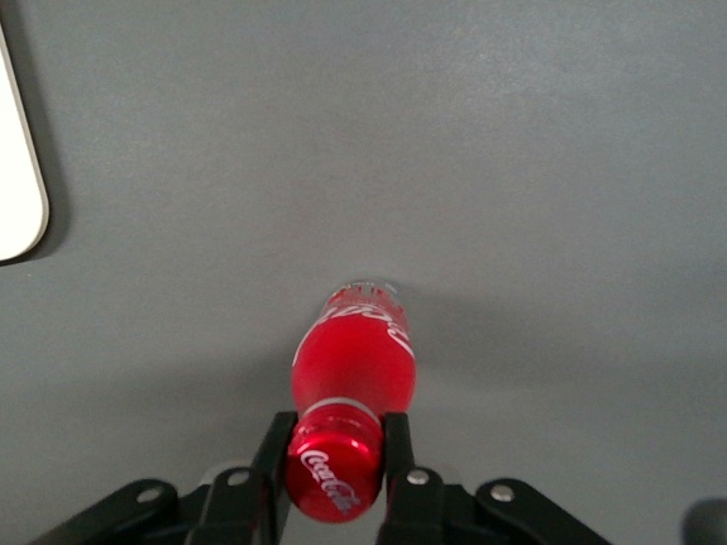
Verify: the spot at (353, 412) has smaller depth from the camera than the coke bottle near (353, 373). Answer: Yes.
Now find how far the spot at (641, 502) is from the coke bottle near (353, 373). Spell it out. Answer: Two hundred sixty-two millimetres.
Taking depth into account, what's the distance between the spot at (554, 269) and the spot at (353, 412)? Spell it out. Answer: Two hundred three millimetres.
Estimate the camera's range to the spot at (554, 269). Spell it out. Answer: Two hundred ninety-two millimetres.
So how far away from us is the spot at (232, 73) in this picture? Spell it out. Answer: Two hundred eighty-seven millimetres.
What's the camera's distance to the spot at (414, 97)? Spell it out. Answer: Two hundred eighty-two millimetres.
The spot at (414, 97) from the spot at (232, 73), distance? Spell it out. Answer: One hundred eight millimetres.
